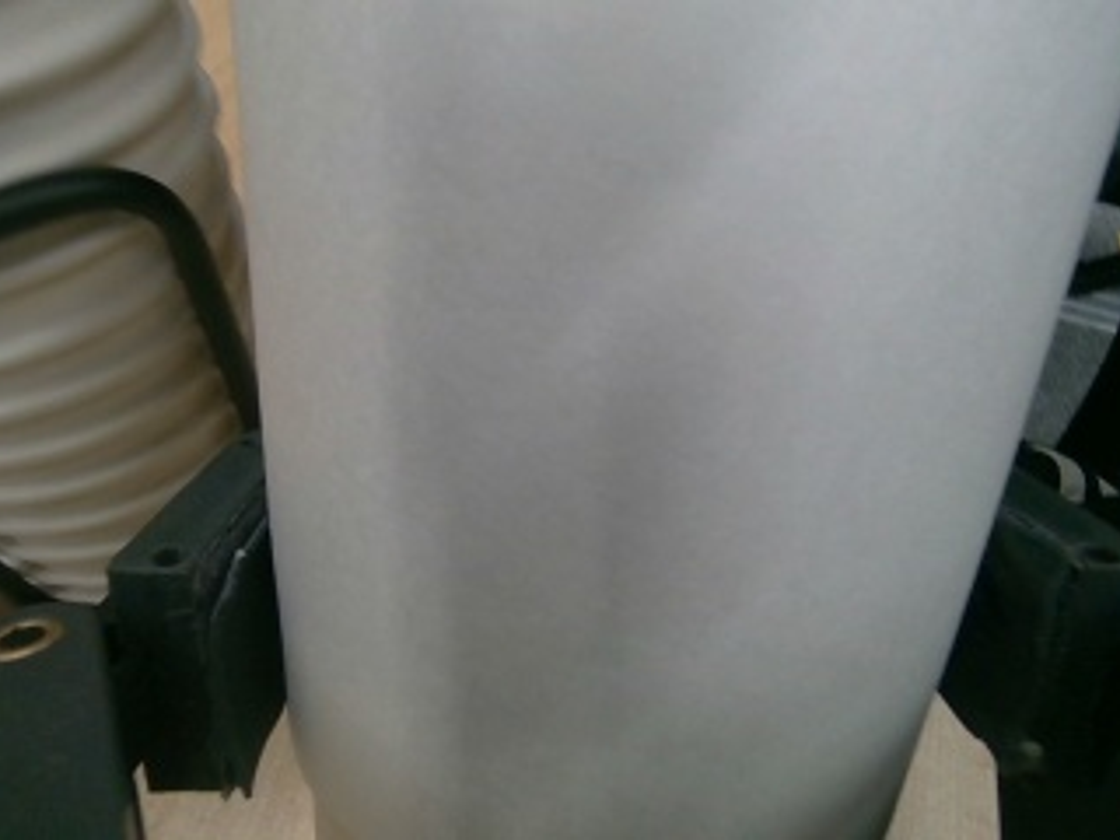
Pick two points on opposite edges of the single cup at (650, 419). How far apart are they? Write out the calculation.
Real size ≈ 6.1 cm
Opposite edges: (264, 419), (1023, 419)
Size in pixels = 1023 − 264 = 759 px
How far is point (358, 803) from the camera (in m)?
0.071
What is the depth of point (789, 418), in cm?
5.0
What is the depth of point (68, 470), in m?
0.140
